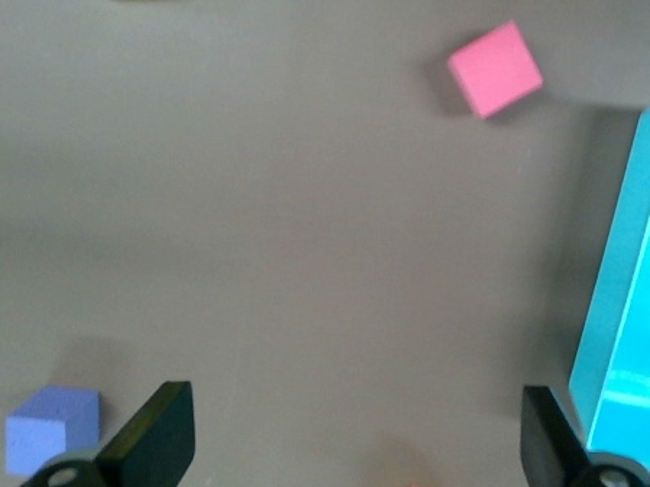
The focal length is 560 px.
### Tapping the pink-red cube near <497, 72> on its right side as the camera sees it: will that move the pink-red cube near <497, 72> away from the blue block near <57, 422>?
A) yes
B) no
B

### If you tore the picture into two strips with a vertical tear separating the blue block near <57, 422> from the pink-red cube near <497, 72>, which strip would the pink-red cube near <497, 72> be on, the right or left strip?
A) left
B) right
B

